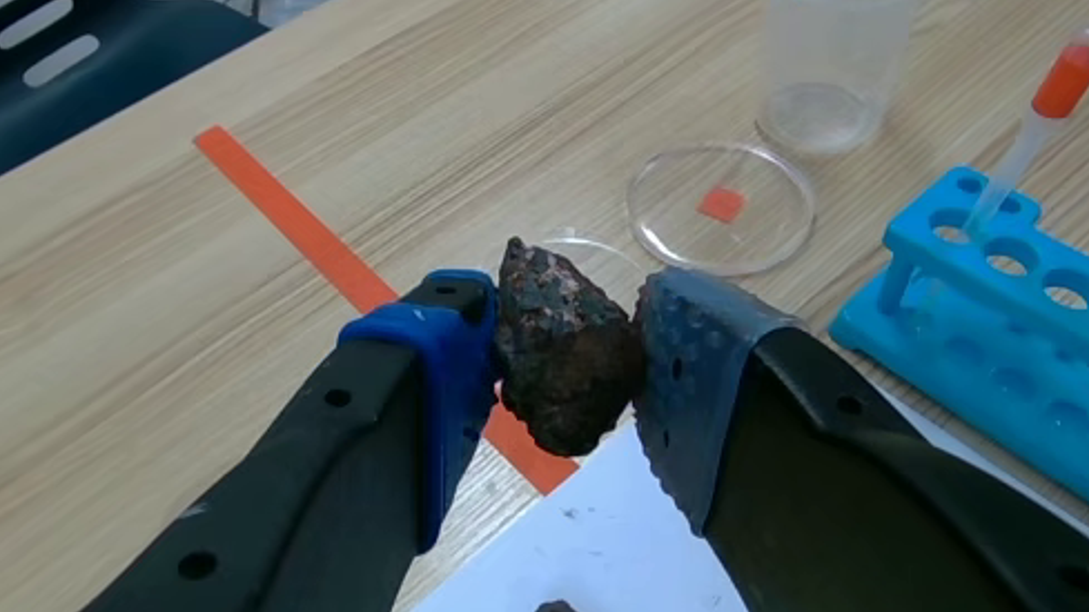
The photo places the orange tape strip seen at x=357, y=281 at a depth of 44.2 cm.
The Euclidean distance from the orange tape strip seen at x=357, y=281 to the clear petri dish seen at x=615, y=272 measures 12.9 cm.
